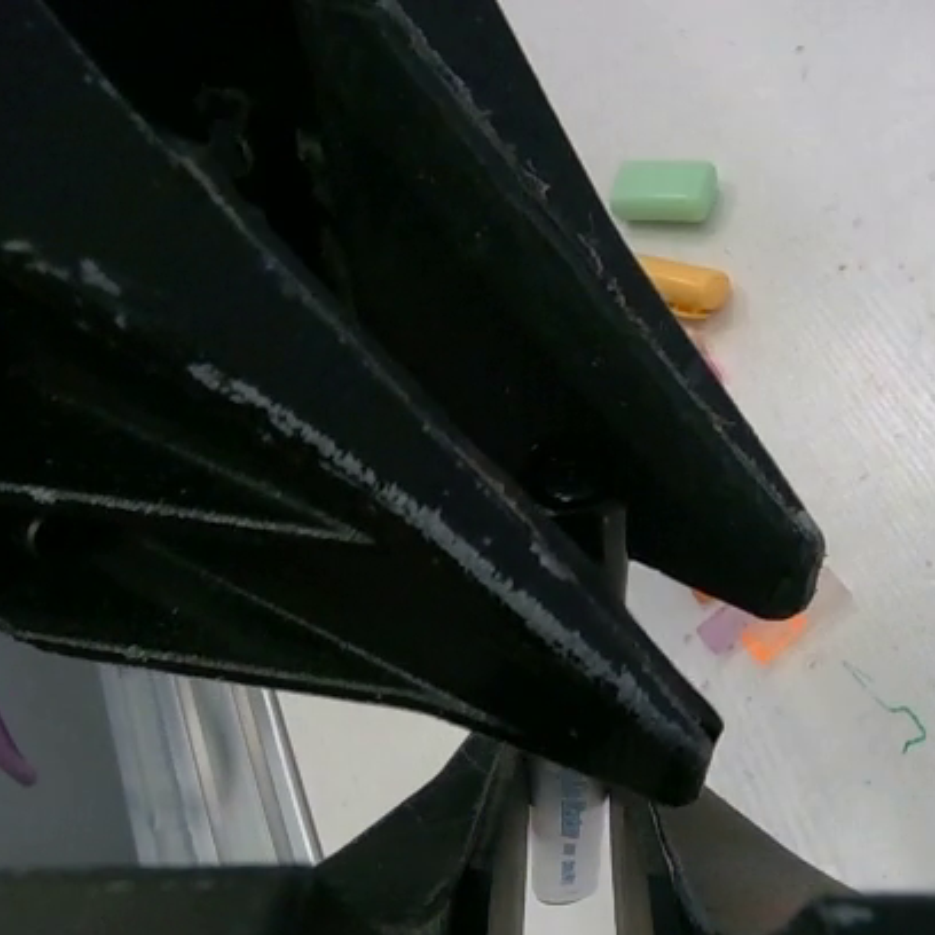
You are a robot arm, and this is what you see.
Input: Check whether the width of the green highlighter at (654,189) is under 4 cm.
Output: Yes
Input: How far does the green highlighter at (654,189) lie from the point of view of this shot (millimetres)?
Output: Roughly 350 mm from the viewpoint.
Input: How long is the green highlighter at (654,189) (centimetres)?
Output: Probably 4.3 cm.
